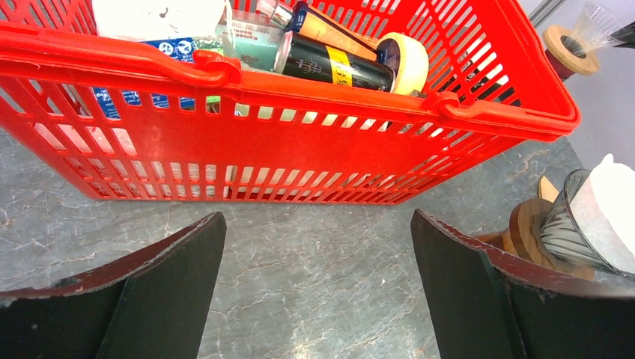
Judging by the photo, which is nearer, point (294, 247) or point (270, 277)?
point (270, 277)

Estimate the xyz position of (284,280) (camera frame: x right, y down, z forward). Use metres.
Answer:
(-0.043, 0.113, 0.364)

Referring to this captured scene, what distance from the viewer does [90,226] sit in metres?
0.323

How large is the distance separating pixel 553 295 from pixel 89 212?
390 millimetres

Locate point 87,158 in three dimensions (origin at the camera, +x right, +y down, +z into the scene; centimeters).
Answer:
(-18.3, -1.7, 25.0)

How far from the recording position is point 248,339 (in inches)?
12.79

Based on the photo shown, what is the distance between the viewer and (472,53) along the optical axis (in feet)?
1.201

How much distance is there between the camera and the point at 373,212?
44.7 centimetres

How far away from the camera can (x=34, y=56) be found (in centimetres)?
14.0

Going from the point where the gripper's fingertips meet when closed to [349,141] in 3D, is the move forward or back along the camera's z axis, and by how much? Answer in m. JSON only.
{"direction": "forward", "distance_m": 0.115}

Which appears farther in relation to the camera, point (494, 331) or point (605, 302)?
point (494, 331)

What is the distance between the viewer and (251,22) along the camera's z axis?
43.0 cm

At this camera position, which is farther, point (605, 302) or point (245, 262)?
point (245, 262)

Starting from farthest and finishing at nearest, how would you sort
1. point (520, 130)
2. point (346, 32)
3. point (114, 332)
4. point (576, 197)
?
1. point (346, 32)
2. point (576, 197)
3. point (520, 130)
4. point (114, 332)

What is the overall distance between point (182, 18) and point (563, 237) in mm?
445

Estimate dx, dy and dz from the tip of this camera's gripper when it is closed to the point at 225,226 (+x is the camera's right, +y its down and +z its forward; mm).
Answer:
(-45, 3, 4)

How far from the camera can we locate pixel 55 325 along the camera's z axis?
0.054 metres

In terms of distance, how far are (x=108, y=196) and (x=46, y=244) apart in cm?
6.7

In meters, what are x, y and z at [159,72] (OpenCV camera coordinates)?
(-0.079, -0.052, 0.155)

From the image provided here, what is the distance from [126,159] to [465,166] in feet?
1.057

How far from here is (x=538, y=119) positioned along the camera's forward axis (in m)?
0.243

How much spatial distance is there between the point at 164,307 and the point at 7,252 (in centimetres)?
31.6

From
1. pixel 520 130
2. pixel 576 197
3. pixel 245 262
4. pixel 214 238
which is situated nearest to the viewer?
pixel 214 238

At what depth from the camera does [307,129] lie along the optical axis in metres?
0.238

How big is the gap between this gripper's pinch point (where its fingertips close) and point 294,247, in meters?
0.246

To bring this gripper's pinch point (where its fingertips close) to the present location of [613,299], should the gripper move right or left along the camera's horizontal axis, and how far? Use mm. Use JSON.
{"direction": "right", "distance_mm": 45}

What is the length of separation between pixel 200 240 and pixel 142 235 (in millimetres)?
263
